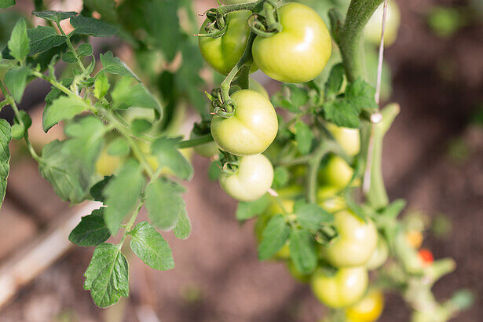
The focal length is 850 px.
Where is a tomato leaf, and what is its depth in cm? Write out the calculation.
Location: (107, 276)
Opposite edges: (104, 307), (108, 243)
Apparent size = sqrt((108 - 104)^2 + (307 - 243)^2) = 64 px
Actual size ≈ 4.4 cm
Depth = focal length * actual size / apparent size = 850 * 4.4 / 64 = 58.4 cm
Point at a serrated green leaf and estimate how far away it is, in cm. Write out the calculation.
Location: (122, 194)
Opposite edges: (110, 231), (135, 160)
Apparent size = sqrt((135 - 110)^2 + (231 - 160)^2) = 75 px
Actual size ≈ 5.0 cm
Depth = focal length * actual size / apparent size = 850 * 5.0 / 75 = 56.7 cm
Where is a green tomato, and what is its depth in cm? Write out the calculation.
Location: (294, 46)
Opposite edges: (269, 77), (318, 15)
Apparent size = sqrt((318 - 269)^2 + (77 - 15)^2) = 79 px
Actual size ≈ 5.2 cm
Depth = focal length * actual size / apparent size = 850 * 5.2 / 79 = 55.9 cm
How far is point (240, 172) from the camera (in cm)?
62.8
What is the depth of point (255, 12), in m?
0.57
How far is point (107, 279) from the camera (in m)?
0.59
